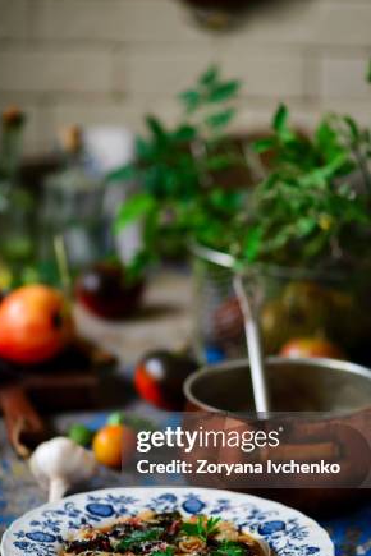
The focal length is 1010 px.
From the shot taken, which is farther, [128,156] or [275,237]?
[128,156]

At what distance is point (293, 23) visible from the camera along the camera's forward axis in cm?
271

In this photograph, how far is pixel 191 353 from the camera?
147cm

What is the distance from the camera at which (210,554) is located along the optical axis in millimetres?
801

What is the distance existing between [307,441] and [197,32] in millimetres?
1999

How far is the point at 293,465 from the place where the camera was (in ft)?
3.01

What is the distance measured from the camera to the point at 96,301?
1.66 m

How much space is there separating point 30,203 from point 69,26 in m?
1.11

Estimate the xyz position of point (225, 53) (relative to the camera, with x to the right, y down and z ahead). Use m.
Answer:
(0.11, -0.60, 2.75)

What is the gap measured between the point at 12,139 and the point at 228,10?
1.08m

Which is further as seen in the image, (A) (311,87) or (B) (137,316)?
(A) (311,87)

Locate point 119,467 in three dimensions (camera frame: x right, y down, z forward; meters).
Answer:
(-0.07, 0.20, 1.09)

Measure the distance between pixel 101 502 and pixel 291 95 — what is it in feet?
6.69

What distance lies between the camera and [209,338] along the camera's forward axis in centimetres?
145

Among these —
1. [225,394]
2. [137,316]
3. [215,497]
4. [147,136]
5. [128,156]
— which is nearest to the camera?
[215,497]

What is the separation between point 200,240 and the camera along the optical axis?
4.69 feet

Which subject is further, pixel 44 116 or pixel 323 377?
pixel 44 116

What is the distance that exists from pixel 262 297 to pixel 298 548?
0.59 metres

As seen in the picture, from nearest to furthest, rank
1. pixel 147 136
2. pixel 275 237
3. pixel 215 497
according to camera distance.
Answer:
pixel 215 497 < pixel 275 237 < pixel 147 136

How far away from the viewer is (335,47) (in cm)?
273

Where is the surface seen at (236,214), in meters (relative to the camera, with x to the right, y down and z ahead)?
(0.07, -0.09, 1.45)

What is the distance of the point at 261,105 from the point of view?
2.79 m

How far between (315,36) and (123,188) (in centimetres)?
92
